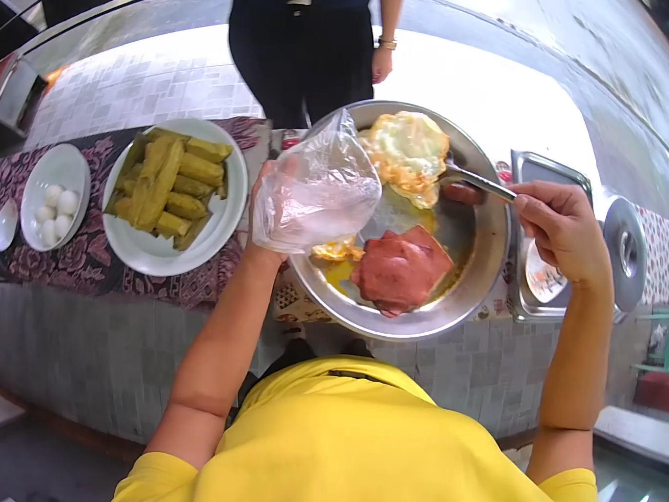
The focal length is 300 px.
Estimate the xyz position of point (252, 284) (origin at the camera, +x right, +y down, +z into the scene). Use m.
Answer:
(-0.085, 0.034, 0.305)

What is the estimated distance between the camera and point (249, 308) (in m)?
0.305

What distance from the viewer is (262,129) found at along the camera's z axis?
47.1cm

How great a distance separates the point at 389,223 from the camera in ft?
1.623

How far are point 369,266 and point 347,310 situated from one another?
7.6cm

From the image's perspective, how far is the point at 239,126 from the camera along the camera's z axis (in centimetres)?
46.2

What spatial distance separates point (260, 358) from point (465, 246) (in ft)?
3.280

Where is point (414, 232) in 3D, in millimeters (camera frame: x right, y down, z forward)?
(134, -30, 495)

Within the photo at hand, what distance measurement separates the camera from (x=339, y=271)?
471 mm

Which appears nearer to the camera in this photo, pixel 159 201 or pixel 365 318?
pixel 159 201

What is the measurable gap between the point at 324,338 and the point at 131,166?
1031 mm

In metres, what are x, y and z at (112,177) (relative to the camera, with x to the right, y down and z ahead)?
(-0.374, -0.128, 0.401)

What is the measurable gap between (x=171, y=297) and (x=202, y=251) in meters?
0.100

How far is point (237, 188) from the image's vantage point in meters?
0.431

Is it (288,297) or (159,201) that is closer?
(159,201)

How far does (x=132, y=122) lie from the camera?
129.6 cm

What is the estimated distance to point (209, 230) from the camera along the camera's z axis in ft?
1.418

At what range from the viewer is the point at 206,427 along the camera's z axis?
24.3 centimetres

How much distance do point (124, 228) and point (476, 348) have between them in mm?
1526

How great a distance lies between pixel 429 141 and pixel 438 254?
9.97 inches
